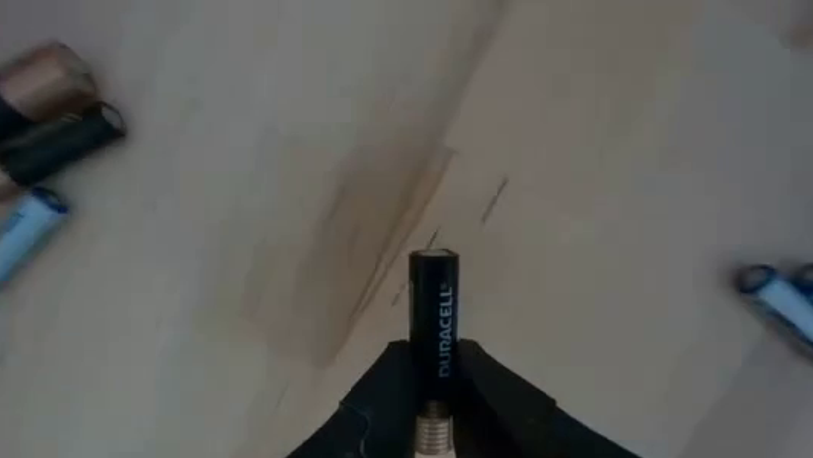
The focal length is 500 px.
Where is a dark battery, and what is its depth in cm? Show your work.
Location: (67, 138)
Endpoints: (32, 133), (54, 173)
Size in the image = √((54 − 32)² + (173 − 133)²) = 46 px
Physical size ≈ 1.1 cm
Distance = focal length × physical size / size in the image = 500 × 1.1 / 46 = 12.0 cm
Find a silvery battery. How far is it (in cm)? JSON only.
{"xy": [766, 289], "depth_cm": 13.6}
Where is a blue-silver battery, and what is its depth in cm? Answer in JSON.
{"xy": [6, 249], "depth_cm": 12.7}
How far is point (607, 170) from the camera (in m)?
0.136
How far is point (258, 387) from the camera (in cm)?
14.5
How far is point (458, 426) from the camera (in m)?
0.093
